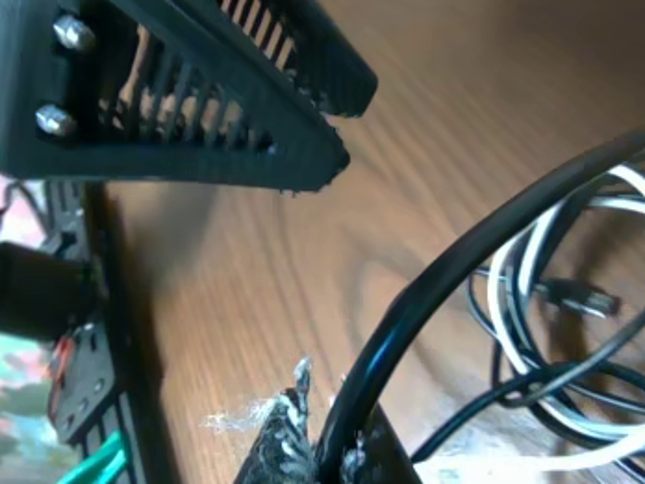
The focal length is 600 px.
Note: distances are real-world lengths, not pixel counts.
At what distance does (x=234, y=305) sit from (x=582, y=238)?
0.200m

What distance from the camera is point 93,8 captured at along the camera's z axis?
0.117 meters

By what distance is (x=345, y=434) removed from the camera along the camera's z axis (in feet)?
0.274

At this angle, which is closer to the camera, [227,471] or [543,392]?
[543,392]

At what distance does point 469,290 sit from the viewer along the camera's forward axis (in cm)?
25.3

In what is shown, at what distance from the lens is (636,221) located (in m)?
0.217

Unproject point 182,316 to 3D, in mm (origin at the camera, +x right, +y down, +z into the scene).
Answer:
(-90, 48, 387)

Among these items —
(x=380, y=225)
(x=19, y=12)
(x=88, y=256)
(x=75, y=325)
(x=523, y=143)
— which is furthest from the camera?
(x=88, y=256)

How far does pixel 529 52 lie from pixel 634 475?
0.588 feet

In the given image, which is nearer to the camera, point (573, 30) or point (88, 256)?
point (573, 30)

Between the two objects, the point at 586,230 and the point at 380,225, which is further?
the point at 380,225

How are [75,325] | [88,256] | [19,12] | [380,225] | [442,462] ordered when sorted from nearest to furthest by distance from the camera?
1. [19,12]
2. [442,462]
3. [380,225]
4. [75,325]
5. [88,256]

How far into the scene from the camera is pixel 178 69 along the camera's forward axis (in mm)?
124

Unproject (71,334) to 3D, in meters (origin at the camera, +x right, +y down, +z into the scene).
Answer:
(-0.174, 0.064, 0.414)

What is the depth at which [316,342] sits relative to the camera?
301mm

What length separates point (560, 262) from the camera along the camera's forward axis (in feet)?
0.755

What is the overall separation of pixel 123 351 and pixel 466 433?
245 mm

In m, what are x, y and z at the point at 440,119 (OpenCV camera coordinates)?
(0.058, -0.060, 0.295)

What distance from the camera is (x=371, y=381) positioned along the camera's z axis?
8.8 cm

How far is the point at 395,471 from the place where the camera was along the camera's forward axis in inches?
2.79

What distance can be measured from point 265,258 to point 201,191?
3.94 inches

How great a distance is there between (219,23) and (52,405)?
35.8 centimetres

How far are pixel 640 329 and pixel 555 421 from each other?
1.68 inches
